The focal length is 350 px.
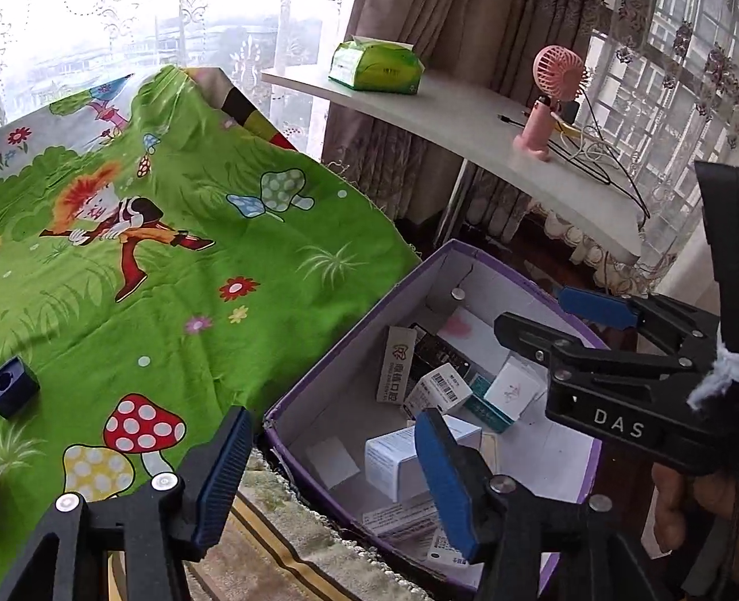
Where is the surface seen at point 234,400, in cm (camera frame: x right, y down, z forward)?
(-9.3, 6.9, 22.6)

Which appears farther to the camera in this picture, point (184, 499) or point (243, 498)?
point (243, 498)

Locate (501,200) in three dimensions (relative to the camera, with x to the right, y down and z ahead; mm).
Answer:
(568, -428, 1399)

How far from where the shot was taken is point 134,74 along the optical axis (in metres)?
0.430

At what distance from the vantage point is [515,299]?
1.317 feet

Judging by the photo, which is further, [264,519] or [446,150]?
[446,150]

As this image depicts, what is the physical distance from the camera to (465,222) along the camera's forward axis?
1.760 m

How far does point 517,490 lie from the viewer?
73mm

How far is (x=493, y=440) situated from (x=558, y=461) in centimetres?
9.3

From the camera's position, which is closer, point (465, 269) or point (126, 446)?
point (126, 446)

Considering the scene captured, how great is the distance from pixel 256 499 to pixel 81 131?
1.922 feet

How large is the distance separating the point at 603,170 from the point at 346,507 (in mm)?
750

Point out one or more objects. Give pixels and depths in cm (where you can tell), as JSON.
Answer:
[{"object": "purple-rimmed box", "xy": [340, 390]}, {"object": "dark blue cube", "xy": [11, 386]}, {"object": "green cartoon sheet", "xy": [154, 315], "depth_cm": 26.2}]

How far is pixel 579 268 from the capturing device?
149.0 centimetres

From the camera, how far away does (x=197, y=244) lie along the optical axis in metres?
0.328

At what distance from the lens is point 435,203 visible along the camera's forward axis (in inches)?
52.85

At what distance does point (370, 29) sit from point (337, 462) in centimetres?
90.9

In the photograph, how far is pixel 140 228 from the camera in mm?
335
